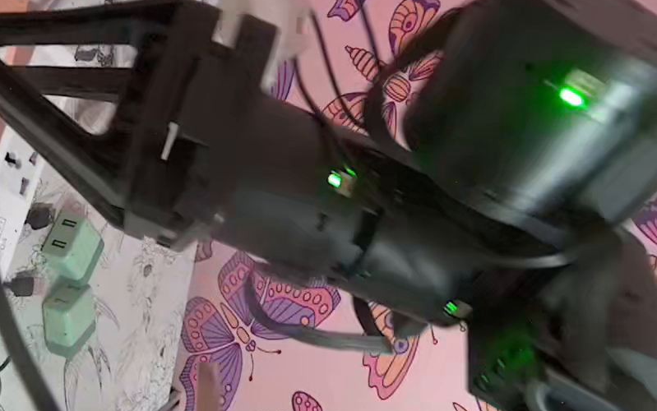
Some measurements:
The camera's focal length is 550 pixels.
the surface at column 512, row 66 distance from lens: 16.5 centimeters
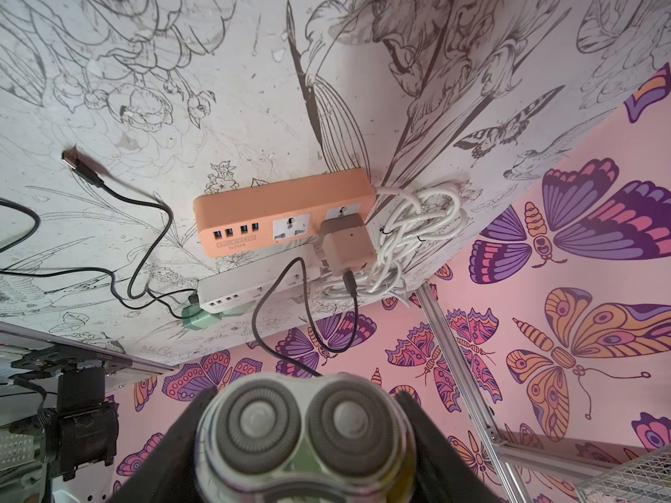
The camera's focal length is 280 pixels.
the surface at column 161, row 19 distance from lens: 12.0 centimeters
